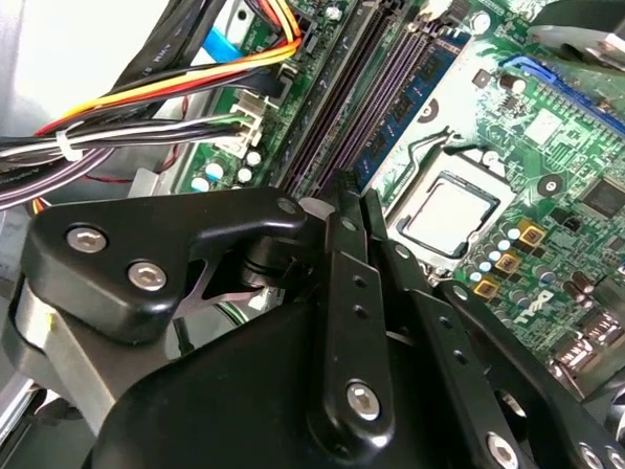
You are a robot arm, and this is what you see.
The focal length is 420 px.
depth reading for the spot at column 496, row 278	22.2 cm.
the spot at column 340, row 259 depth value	10.1 cm.
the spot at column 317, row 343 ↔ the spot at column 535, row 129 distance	16.1 cm.
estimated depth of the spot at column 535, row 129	18.3 cm.
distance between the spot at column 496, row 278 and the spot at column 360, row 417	18.5 cm.
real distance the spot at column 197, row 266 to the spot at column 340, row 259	3.4 cm.
